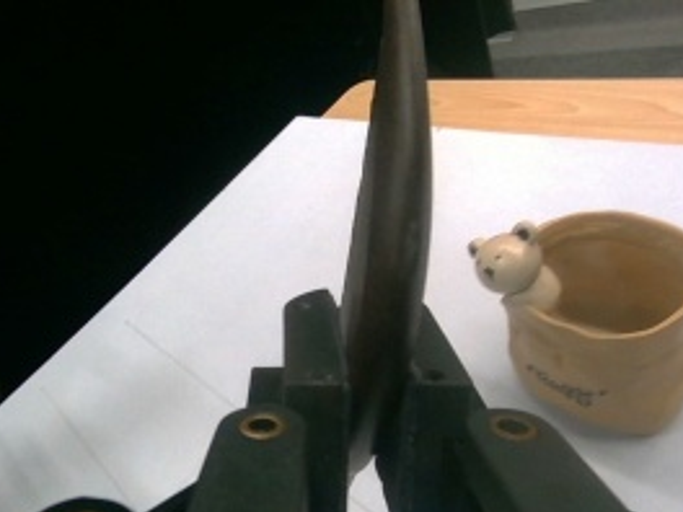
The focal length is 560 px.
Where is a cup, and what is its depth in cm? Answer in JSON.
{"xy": [609, 352], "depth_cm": 21.5}
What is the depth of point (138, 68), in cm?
108.5
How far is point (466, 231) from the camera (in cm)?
39.3
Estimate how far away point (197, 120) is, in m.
1.198
